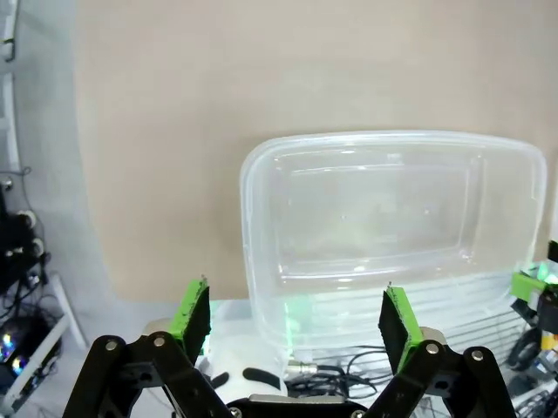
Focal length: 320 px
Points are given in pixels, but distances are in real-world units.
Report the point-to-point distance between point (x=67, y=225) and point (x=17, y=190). The direct distance between point (x=67, y=225) and point (x=17, y=190) works out to 371 mm.
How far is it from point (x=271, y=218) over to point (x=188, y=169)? Between point (x=271, y=218) and point (x=188, y=169), the distance is 110 mm.
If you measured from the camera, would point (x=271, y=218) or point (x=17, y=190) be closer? In the depth comparison of point (x=271, y=218) and point (x=17, y=190), the closer one is point (x=271, y=218).
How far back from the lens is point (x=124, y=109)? From the viewpoint of this photo, point (x=124, y=109) is 318 mm away.
